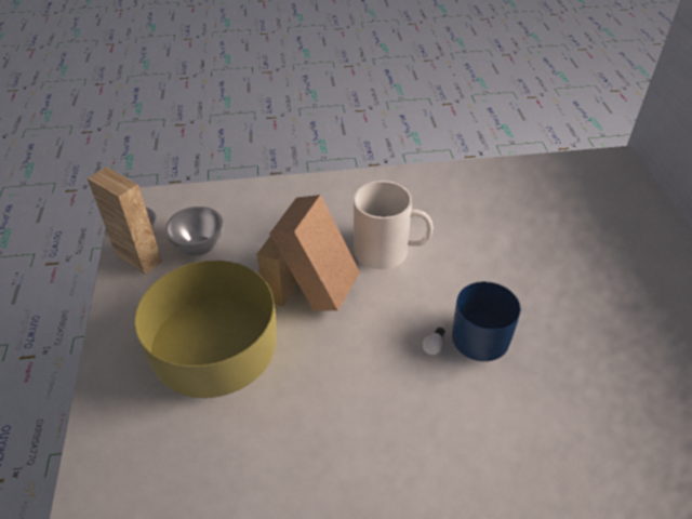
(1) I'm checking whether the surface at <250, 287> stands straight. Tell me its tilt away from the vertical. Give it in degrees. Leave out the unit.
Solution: 2
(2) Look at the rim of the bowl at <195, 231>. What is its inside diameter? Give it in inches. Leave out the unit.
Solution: 3.3
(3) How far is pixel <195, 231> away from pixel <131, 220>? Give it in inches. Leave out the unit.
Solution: 5.8
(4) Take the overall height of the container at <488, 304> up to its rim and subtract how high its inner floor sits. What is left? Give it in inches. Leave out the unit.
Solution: 2.7
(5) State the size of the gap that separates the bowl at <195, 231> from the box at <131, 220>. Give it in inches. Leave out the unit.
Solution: 0.8
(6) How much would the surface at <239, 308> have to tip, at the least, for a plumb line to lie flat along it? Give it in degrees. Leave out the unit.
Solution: 90
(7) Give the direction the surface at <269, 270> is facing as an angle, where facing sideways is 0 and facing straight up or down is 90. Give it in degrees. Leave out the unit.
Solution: 0
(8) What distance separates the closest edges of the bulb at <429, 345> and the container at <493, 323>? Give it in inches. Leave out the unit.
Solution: 0.4
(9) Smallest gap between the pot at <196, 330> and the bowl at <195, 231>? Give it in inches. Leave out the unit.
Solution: 2.7
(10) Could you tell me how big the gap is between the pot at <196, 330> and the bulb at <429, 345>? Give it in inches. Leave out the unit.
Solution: 8.2
